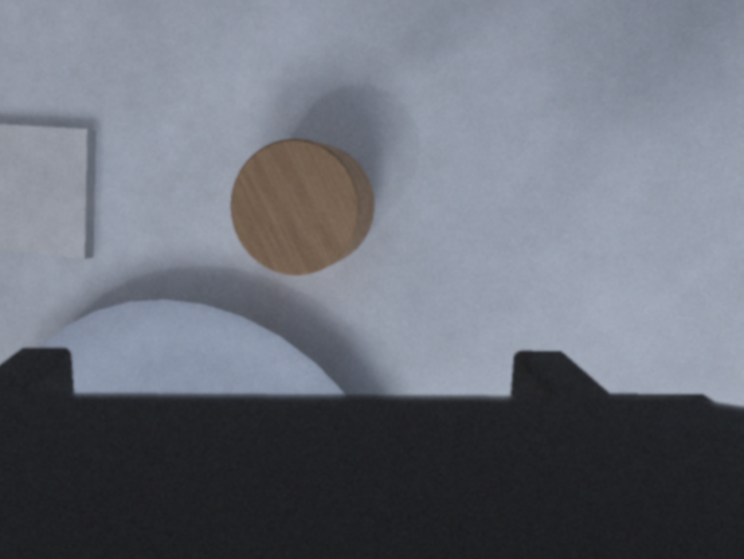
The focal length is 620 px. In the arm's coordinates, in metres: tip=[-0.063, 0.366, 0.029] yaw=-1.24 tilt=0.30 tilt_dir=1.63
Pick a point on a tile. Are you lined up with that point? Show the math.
Tile: at (38, 190)
Where the gripper would land: (372, 298)
Offset right in the picture ≈ -0.146 m
Offset up in the picture ≈ 0.041 m
Picture right, in the arm's axes = (cos(yaw), sin(yaw)) = (cos(-1.24), sin(-1.24)) = (0.325, -0.946)
Picture up, in the arm's axes = (-sin(yaw), cos(yaw)) = (0.946, 0.325)
Move = offset right * picture right + offset up * picture up = -0.146 * (0.325, -0.946) + 0.041 * (0.946, 0.325) = (-0.009, 0.151) m
New position = tip + move = (-0.063, 0.366) + (-0.009, 0.151) = (-0.072, 0.517) m
Length of the move = sqrt((-0.009)^2 + 0.151^2) = 0.151 m
Lined up (within 0.02 m)? 0.151 >= 0.02, so no
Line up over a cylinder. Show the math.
Cylinder: at (301, 206)
Where the gripper would land: (372, 298)
Offset right in the picture ≈ -0.019 m
Offset up in the picture ≈ 0.036 m
Picture right, in the arm's axes = (cos(yaw), sin(yaw)) = (cos(-1.24), sin(-1.24)) = (0.325, -0.946)
Picture up, in the arm's axes = (-sin(yaw), cos(yaw)) = (0.946, 0.325)
Move = offset right * picture right + offset up * picture up = -0.019 * (0.325, -0.946) + 0.036 * (0.946, 0.325) = (0.028, 0.030) m
New position = tip + move = (-0.063, 0.366) + (0.028, 0.030) = (-0.035, 0.396) m
Length of the move = sqrt(0.028^2 + 0.030^2) = 0.041 m
Already lined up (within 0.02 m)? 0.041 >= 0.02, so no
